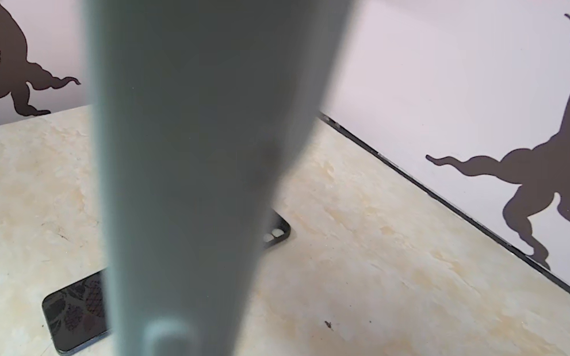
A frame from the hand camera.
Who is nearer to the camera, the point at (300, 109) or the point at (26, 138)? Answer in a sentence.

Checking the point at (300, 109) against the point at (26, 138), the one with less depth is the point at (300, 109).

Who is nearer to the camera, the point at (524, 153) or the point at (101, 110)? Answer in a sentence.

Checking the point at (524, 153) against the point at (101, 110), the one with less depth is the point at (101, 110).

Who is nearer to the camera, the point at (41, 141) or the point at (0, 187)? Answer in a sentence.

Checking the point at (41, 141) against the point at (0, 187), the one with less depth is the point at (0, 187).

